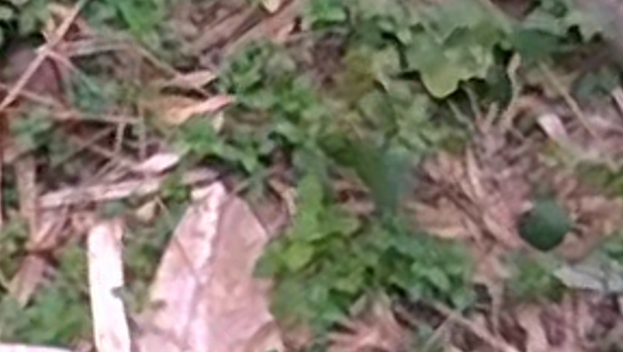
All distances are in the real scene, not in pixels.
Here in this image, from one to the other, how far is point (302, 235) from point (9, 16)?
19.89 inches

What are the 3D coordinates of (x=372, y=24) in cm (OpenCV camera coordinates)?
(8.3, -20.5, 174.9)

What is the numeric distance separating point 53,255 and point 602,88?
0.772 m

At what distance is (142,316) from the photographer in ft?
5.208

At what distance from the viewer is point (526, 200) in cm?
171.3

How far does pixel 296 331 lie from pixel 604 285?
388mm

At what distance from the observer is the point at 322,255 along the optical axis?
160.0 cm

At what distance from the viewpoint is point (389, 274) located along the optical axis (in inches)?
62.95

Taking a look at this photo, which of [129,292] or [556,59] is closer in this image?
[129,292]

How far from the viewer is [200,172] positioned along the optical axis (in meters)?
1.685

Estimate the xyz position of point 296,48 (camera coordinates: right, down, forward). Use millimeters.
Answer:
(-21, -175, 1762)

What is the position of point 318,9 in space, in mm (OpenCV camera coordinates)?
(9, -232, 1789)

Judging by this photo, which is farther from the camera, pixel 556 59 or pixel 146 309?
pixel 556 59

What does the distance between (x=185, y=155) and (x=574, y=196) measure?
20.23 inches

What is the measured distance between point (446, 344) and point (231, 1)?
22.48 inches

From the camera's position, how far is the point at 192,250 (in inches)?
64.04

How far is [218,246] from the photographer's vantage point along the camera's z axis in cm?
163.7

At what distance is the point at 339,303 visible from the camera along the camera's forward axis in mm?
1588

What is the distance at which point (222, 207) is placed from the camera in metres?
1.654

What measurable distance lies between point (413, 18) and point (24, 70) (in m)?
0.533
